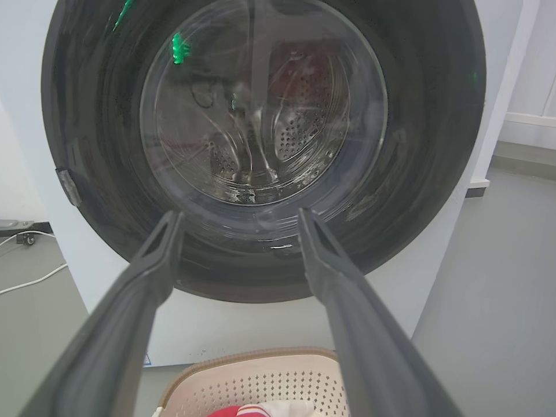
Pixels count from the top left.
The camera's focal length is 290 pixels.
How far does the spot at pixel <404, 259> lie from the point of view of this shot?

The distance from the camera to the spot at pixel <404, 259> is 494 mm.

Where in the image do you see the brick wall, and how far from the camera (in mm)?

This image doesn't seem to have a brick wall in it.

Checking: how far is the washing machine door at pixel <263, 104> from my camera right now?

The distance from the camera to the washing machine door at pixel <263, 104> is 366 mm.

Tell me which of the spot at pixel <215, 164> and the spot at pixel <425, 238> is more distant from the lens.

Between the spot at pixel <215, 164> and the spot at pixel <425, 238>, the object deeper in the scene is the spot at pixel <425, 238>.

